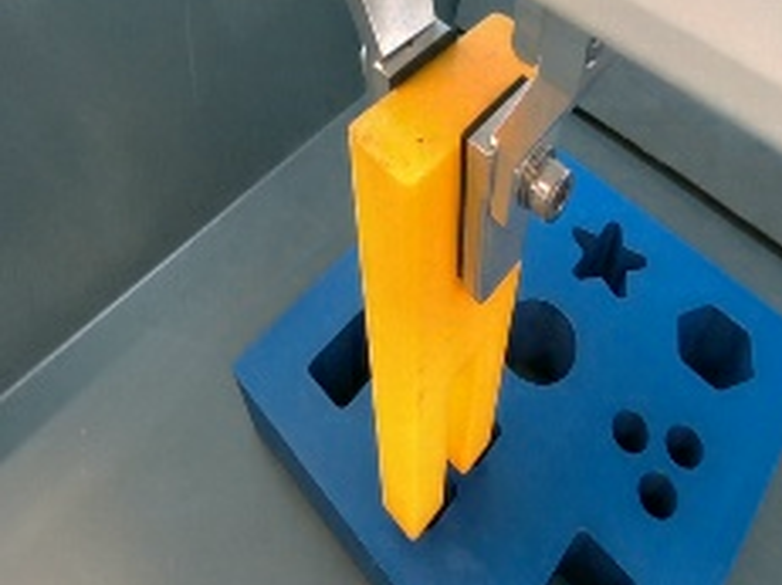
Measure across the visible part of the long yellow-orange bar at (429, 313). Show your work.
Real span ≈ 14.9 cm
Opposite edges: (422, 532), (438, 59)
Span in the image = sqrt((438 - 422)^2 + (532 - 59)^2) = 473 px
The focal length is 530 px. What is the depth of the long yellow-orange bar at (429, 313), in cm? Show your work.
Distance from the camera = focal length * real span / span in the image = 530 * 14.9 / 473 = 16.7 cm
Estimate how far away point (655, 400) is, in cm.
26.9
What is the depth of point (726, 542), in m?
0.24
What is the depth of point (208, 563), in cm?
28.1
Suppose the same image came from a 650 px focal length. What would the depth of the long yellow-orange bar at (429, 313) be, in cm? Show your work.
Distance from the camera = focal length * real span / span in the image = 650 * 14.9 / 473 = 20.5 cm
